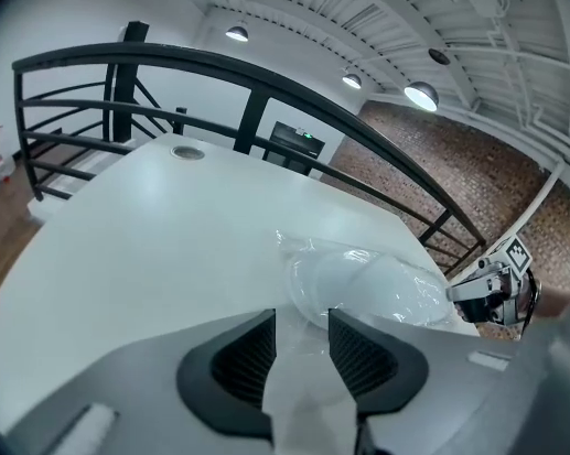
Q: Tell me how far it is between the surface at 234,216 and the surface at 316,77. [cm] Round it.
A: approx. 578 centimetres
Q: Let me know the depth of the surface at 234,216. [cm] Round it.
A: approx. 22 centimetres
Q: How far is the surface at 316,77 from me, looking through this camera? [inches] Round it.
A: approx. 153 inches
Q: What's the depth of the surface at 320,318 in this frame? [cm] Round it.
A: approx. 15 centimetres
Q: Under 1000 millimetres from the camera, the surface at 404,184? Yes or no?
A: no
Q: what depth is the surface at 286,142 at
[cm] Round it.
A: approx. 512 centimetres
